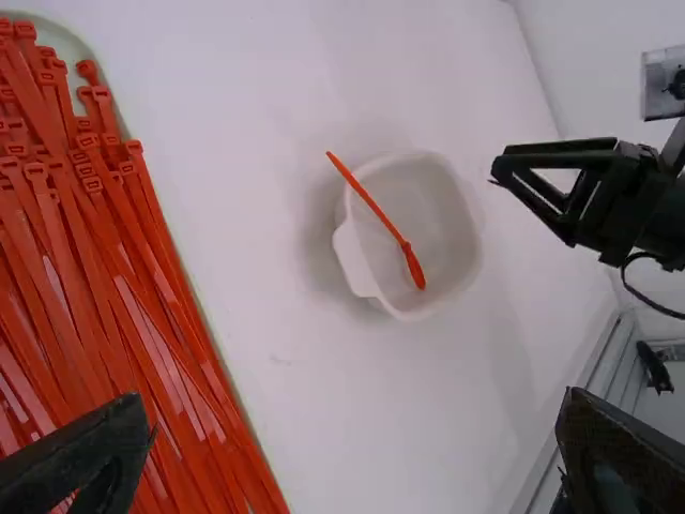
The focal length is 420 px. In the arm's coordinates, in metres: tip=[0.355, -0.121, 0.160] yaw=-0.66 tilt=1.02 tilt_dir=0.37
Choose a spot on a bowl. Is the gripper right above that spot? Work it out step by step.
Bowl: at (353, 267)
Spot straight below the gripper: (131, 415)
Error right in the image ≈ 0.129 m
Error up in the image ≈ 0.108 m
Image right, in the arm's axes = (cos(yaw), sin(yaw)) = (cos(-0.66), sin(-0.66)) = (0.790, -0.613)
Image up, in the arm's axes = (-sin(yaw), cos(yaw)) = (0.613, 0.790)
Move = error right * image right + error up * image up = 0.129 * (0.790, -0.613) + 0.108 * (0.613, 0.790) = (0.168, 0.006) m
Target = tip + move = (0.355, -0.121) + (0.168, 0.006) = (0.523, -0.115) m
Length of the move = sqrt(0.168^2 + 0.006^2) = 0.168 m
Lined up (within 0.02 m)? 0.168 >= 0.02, so no
